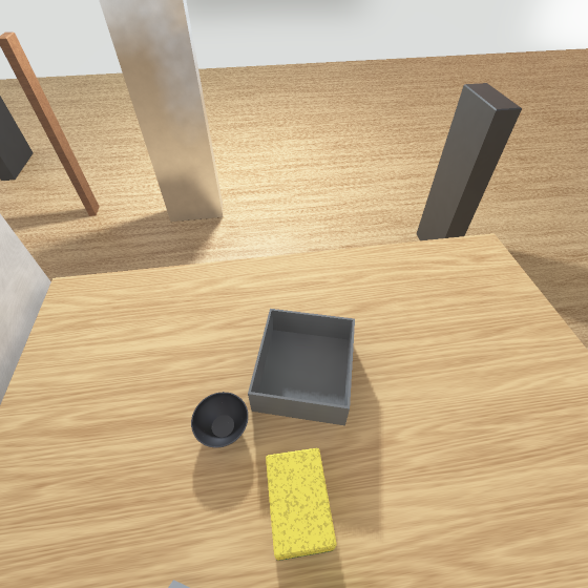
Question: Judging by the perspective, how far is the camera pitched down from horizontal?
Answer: about 49 degrees

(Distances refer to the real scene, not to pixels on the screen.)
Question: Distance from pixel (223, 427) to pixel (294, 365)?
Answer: about 15 centimetres

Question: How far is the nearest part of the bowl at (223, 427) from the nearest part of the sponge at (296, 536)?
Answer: about 5 centimetres

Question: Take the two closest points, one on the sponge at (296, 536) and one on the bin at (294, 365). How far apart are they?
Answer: about 5 centimetres

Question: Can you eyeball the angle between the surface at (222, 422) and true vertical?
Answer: about 90 degrees

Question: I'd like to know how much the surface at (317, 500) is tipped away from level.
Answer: about 0 degrees

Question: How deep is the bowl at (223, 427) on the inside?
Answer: about 3 centimetres

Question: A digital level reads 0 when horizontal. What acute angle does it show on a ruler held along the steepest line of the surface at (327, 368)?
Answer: about 0 degrees

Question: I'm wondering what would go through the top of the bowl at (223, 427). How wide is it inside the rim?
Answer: about 8 centimetres

